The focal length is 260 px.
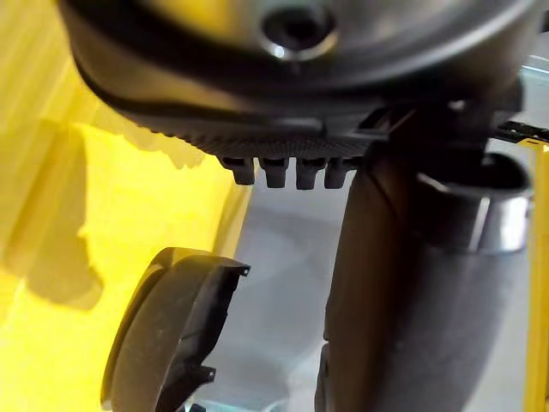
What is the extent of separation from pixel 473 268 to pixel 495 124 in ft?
0.102

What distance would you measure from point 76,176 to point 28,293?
2.07 inches

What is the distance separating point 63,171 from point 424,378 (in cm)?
14.2

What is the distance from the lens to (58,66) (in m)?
0.092

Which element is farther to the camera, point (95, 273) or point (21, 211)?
point (95, 273)

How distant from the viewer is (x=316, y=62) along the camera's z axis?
41 millimetres

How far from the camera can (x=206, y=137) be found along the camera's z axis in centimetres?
6.2

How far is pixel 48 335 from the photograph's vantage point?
119 mm

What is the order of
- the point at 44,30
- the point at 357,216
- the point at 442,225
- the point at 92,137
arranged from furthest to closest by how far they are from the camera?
the point at 92,137, the point at 44,30, the point at 357,216, the point at 442,225

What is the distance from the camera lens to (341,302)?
0.212 ft

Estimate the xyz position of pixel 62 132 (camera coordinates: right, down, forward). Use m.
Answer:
(-0.090, -0.035, 0.102)

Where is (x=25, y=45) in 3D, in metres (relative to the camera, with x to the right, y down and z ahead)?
(-0.085, -0.056, 0.080)

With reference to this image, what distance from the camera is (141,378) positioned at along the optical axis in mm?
168

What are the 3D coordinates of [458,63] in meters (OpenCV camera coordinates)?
(0.028, -0.025, 0.042)

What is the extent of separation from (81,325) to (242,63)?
16.7 cm

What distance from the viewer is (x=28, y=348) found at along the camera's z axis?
109mm

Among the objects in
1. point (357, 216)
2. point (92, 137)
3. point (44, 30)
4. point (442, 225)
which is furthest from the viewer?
point (92, 137)

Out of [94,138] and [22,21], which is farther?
[94,138]

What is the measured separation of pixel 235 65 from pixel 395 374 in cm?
6.2

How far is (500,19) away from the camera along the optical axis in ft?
0.126

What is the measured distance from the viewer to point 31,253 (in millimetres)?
101

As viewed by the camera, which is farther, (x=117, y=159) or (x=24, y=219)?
(x=117, y=159)

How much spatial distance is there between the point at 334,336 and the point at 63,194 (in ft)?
0.405
